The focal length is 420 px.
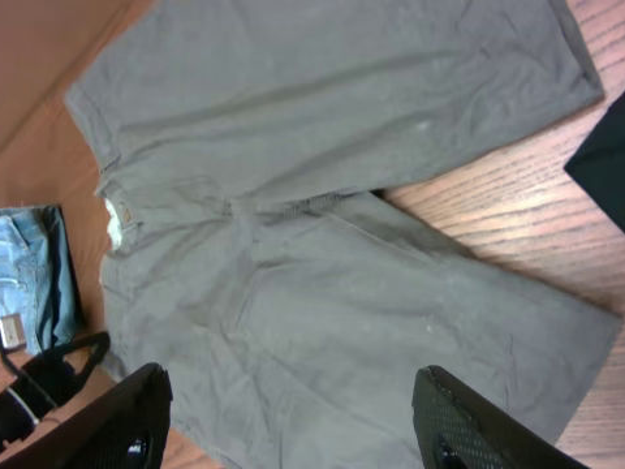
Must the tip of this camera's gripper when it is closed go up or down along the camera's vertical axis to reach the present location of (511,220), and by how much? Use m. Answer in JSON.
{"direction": "up", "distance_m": 0.043}

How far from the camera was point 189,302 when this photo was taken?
0.474 m

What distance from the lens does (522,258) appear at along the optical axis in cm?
28.2

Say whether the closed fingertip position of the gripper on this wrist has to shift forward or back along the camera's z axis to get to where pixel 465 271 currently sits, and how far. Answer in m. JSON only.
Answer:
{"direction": "forward", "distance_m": 0.207}

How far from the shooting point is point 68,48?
55.1 centimetres

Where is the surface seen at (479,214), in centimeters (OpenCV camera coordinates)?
(11.4, -1.4, 29.5)

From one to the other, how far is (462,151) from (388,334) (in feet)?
0.489

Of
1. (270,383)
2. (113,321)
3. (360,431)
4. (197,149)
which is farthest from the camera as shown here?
(113,321)

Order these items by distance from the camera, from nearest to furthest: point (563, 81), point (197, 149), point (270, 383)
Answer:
1. point (563, 81)
2. point (270, 383)
3. point (197, 149)

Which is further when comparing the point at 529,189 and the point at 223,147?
the point at 223,147

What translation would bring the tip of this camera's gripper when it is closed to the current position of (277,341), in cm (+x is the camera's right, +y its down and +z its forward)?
(-2.8, 6.8, 31.0)

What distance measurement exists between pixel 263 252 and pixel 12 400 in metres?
0.338

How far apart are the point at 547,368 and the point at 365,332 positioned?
0.130 m

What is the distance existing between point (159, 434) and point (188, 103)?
424 millimetres

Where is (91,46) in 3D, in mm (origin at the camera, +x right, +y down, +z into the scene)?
(-301, -257, 556)

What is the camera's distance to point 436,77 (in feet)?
0.999

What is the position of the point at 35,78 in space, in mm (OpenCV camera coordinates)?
(-404, -227, 590)

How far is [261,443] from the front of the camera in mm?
426

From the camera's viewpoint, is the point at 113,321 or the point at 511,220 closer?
the point at 511,220

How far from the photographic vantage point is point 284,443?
40.7cm

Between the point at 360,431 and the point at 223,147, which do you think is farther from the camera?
the point at 223,147

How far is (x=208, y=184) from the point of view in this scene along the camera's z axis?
444 mm

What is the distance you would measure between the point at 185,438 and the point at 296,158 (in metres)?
0.360

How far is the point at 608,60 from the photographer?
250 mm

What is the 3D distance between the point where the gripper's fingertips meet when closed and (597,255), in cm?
24.1

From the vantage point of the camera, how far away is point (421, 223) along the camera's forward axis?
0.319 m

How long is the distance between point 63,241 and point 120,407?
65.8cm
